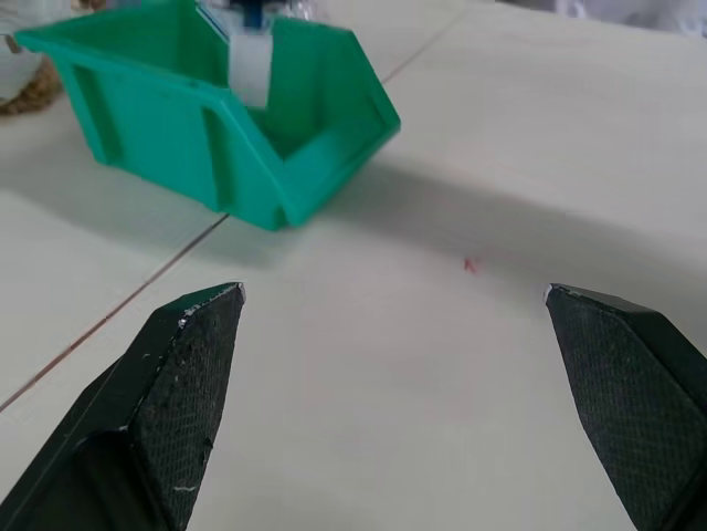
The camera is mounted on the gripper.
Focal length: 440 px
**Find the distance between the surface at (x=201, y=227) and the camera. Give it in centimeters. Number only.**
24.6

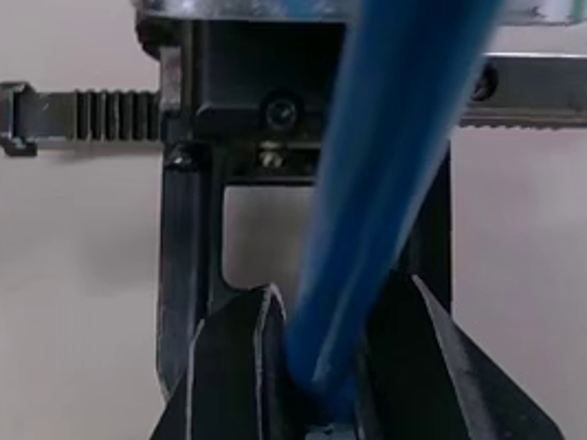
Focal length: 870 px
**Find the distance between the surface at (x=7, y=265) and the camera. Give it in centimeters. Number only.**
18.4

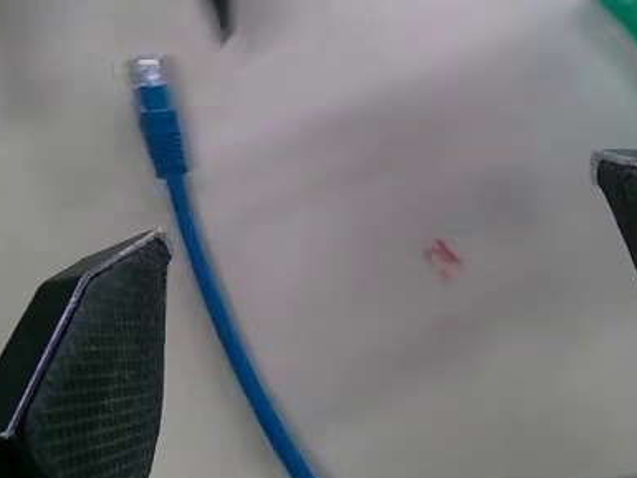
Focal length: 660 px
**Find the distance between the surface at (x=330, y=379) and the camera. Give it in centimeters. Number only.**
17.1

